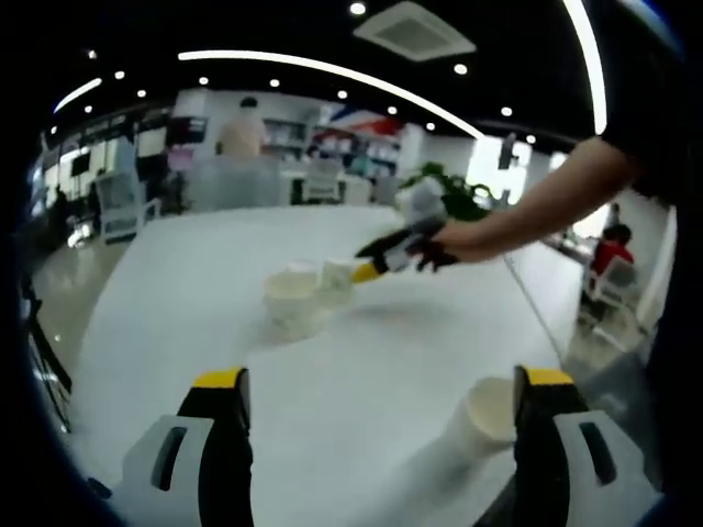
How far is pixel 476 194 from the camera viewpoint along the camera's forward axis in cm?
73.2

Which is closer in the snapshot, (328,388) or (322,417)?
(322,417)

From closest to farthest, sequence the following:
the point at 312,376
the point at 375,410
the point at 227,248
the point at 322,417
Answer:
the point at 322,417, the point at 375,410, the point at 312,376, the point at 227,248

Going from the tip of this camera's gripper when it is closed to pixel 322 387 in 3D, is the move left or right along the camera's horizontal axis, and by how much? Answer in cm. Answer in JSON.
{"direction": "left", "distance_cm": 6.4}

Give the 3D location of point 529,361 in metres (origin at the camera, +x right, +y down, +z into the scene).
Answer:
(0.290, 0.172, 0.348)

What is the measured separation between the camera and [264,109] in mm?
3630

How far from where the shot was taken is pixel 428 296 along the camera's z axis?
0.513 metres

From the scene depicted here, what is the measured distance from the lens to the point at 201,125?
204.8 cm

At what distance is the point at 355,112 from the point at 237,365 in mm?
5948

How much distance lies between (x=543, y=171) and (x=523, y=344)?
5577mm

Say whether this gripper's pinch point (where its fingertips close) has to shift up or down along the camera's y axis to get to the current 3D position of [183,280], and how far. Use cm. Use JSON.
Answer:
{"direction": "up", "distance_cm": 2.9}

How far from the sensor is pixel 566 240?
2312mm

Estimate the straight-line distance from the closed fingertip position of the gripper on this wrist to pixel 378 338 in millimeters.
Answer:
247

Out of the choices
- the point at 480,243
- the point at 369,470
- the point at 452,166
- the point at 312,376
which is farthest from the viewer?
the point at 452,166

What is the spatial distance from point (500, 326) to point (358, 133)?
5.699m

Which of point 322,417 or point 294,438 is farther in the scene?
point 322,417

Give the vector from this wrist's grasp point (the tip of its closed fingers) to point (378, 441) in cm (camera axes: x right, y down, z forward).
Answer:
(0.5, 13.5, 8.0)

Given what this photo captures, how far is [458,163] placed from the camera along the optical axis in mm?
5555

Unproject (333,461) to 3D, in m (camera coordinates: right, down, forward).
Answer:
(-0.043, 0.191, 0.174)

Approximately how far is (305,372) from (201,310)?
0.228 m

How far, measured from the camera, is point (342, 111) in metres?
4.515

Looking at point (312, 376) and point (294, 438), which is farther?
point (312, 376)

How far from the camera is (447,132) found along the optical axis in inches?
218.49

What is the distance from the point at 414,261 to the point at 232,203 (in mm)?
849

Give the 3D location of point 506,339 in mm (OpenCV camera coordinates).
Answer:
(262, 139, 404)

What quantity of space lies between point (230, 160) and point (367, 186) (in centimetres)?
234.3

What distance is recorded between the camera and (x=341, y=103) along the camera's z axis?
4.412 metres
